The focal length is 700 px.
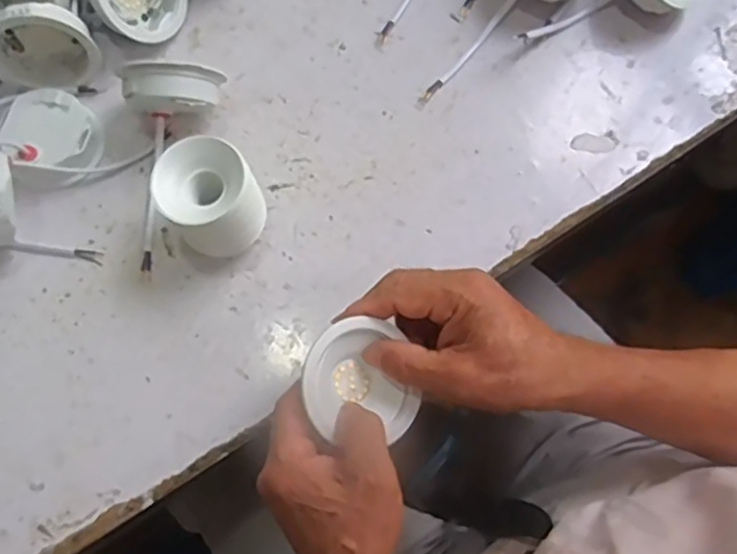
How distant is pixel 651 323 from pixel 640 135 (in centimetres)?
83.0

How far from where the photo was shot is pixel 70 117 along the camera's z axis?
1.572 feet

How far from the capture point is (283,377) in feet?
1.48

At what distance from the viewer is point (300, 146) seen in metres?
0.50

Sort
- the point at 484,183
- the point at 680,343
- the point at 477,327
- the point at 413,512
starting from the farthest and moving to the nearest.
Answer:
the point at 680,343 → the point at 413,512 → the point at 484,183 → the point at 477,327

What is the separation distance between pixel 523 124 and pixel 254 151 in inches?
7.62

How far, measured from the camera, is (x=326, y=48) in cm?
52.0

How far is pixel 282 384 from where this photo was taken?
0.45 m

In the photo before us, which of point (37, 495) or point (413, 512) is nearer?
point (37, 495)

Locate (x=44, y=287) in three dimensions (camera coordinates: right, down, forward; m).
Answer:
(-0.215, 0.007, 0.463)

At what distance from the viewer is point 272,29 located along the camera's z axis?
525mm

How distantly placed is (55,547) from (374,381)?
21.8 cm

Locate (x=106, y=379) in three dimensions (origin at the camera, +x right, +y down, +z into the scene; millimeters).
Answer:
(-168, 66, 448)

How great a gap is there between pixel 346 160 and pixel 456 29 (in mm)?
136

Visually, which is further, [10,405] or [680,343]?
[680,343]

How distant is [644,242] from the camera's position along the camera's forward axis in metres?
1.17

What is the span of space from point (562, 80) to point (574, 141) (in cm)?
4.9

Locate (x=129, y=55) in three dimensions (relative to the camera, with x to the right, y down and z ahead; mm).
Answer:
(-177, -164, 516)

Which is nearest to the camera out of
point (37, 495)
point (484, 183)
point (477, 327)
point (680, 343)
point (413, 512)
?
point (477, 327)

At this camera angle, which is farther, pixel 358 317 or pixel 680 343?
pixel 680 343

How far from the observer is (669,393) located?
15.12 inches

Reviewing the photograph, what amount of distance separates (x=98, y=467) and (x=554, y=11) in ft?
1.48

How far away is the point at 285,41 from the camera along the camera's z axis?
0.52 metres
